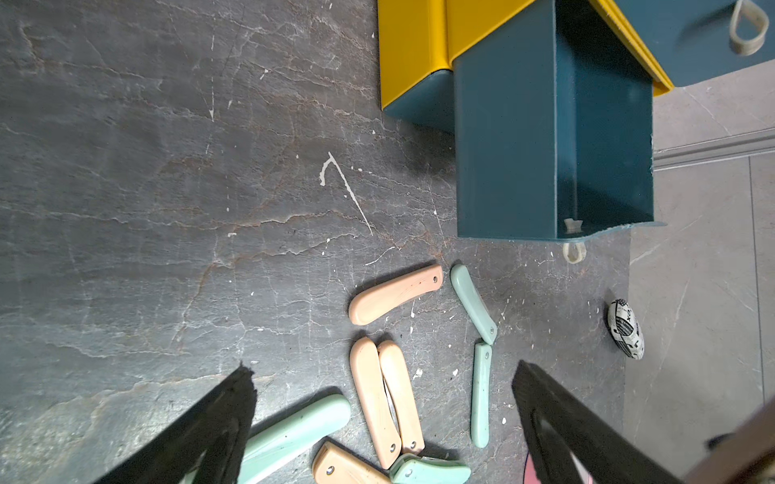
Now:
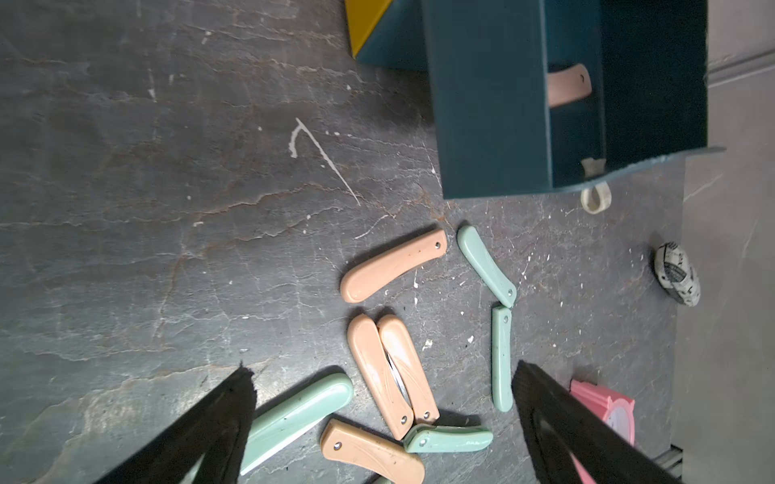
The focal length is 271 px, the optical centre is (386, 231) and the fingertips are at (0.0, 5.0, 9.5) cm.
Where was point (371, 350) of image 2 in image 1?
[370, 373]
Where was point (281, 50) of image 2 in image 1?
[323, 93]
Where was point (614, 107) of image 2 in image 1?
[584, 181]
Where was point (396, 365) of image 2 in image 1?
[391, 390]
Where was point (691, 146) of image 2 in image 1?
[644, 220]
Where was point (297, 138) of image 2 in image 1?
[327, 169]
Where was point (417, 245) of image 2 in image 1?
[418, 276]
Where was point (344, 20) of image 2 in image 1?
[377, 78]
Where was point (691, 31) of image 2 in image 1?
[641, 130]
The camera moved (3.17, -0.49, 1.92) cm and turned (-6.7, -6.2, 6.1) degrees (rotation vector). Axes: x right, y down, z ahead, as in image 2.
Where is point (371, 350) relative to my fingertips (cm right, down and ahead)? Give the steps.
In image 1: (370, 373)
Lens distortion: small
With the camera's turn undone = (370, 373) rotated by (6.7, 6.2, -6.1) degrees = (412, 334)
Shift in x = 412 - 371 = 41 px
Pixels from centre = 412 - 386 = 26 px
Depth = (focal length * move right - pixels from centre * move ahead) / shift = (271 * 3.17 - 26 * 1.92) / 41 = (859.07 - 49.92) / 41 = 809.15 / 41 = 19.7 cm
Right of the camera ~ -1.1 cm
Down from the camera ~ 8.1 cm
From the fingertips = (right, down, depth) - fingertips = (-1.1, 8.1, 19.7) - (0.0, 5.0, 9.5) = (-1.1, 3.1, 10.2) cm
Between the fingers? no
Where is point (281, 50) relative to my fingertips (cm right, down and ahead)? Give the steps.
In image 1: (323, 93)
Lens distortion: small
With the camera's turn undone = (323, 93) rotated by (6.7, 6.2, -6.1) degrees = (333, 61)
Shift in x = 333 - 281 = 52 px
Pixels from centre = 333 - 386 = -53 px
Depth = (focal length * move right - pixels from centre * move ahead) / shift = (271 * 3.17 - (-53) * 1.92) / 52 = (859.07 - (-101.76)) / 52 = 960.83 / 52 = 18.5 cm
Right of the camera ~ -7.2 cm
Down from the camera ~ -11.6 cm
From the fingertips = (right, down, depth) - fingertips = (-7.2, -11.6, 18.5) - (0.0, 5.0, 9.5) = (-7.2, -16.6, 9.0) cm
Between the fingers? no
